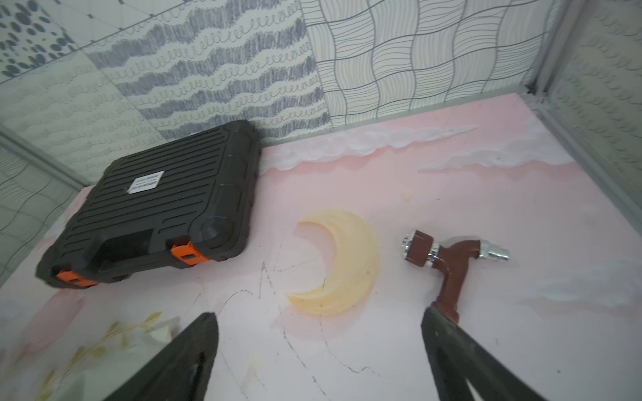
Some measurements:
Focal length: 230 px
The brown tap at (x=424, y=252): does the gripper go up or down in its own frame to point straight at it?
down
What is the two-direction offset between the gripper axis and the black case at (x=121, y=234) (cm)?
left 33.2, then down 13.5
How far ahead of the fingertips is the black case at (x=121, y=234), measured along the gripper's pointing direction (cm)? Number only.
24.4
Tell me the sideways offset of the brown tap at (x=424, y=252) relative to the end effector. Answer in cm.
right 12.1
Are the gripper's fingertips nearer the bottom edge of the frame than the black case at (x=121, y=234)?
yes
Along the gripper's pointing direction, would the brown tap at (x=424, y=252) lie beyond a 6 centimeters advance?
yes
